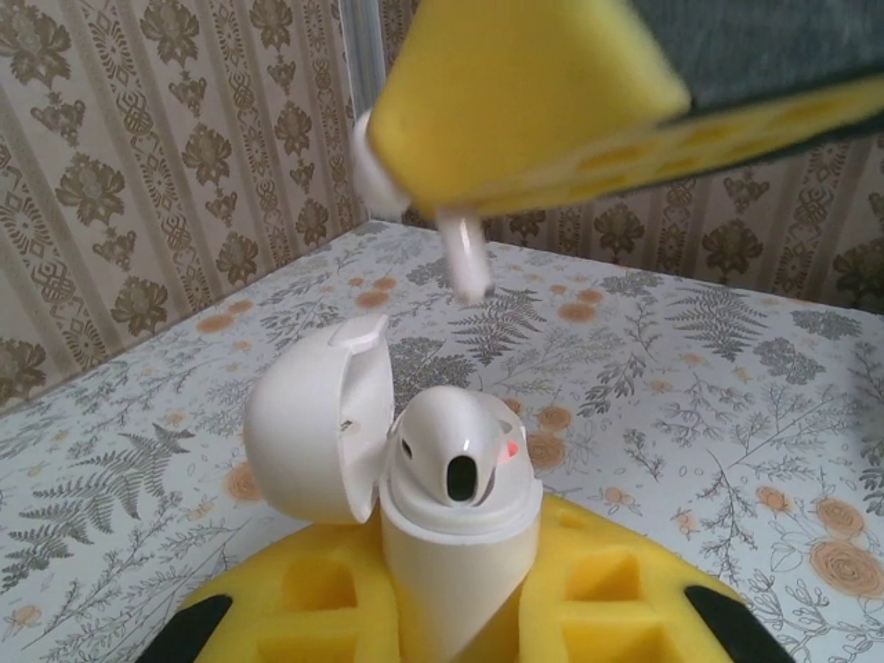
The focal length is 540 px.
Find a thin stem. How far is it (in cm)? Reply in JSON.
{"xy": [463, 253], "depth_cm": 7.8}
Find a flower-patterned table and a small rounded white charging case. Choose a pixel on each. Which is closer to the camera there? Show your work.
Flower-patterned table: pixel (718, 361), depth ≈ 50.4 cm
Small rounded white charging case: pixel (456, 554), depth ≈ 5.9 cm
Comparison: 5.9 < 50.4
Closer to the camera: small rounded white charging case
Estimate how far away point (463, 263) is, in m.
0.079
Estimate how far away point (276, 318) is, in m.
0.621
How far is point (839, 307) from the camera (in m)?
0.625
